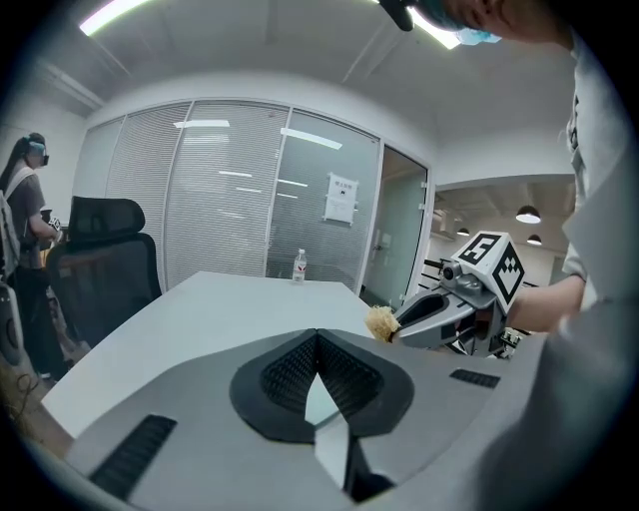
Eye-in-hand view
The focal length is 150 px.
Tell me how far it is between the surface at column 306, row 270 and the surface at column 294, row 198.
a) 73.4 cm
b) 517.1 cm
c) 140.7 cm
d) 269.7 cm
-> a
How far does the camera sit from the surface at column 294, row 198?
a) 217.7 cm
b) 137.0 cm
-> b
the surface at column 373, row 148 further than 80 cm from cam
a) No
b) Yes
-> b
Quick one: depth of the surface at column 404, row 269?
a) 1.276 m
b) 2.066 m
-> b
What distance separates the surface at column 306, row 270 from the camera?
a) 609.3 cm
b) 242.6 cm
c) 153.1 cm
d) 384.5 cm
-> c
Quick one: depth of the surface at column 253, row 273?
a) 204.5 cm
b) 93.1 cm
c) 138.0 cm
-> c
